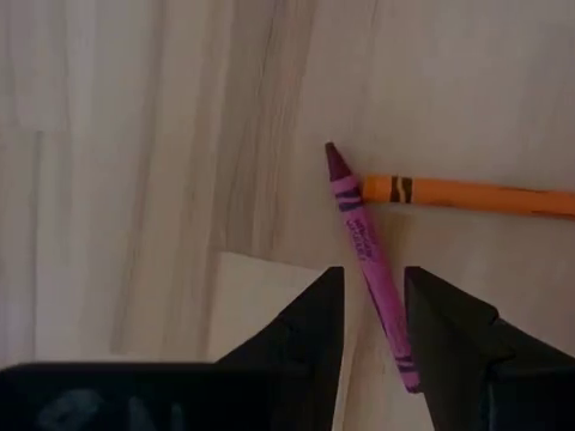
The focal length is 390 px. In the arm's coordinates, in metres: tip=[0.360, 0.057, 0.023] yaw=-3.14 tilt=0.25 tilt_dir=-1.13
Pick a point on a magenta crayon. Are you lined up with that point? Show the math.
Magenta crayon: pixel (374, 265)
Spot straight below the gripper: (383, 268)
Gap right in the image ≈ -0.003 m
Gap up in the image ≈ 0.001 m
Image right, in the arm's axes = (cos(yaw), sin(yaw)) = (cos(-3.14), sin(-3.14)) = (-1.000, -0.002)
Image up, in the arm's axes = (-sin(yaw), cos(yaw)) = (0.002, -1.000)
Move = gap right * image right + gap up * image up = -0.003 * (-1.000, -0.002) + 0.001 * (0.002, -1.000) = (0.003, -0.001) m
New position = tip + move = (0.360, 0.057) + (0.003, -0.001) = (0.363, 0.056) m
Length of the move = sqrt(0.003^2 + (-0.001)^2) = 0.003 m
Lined up (within 0.02 m)? 0.003 < 0.02, so yes
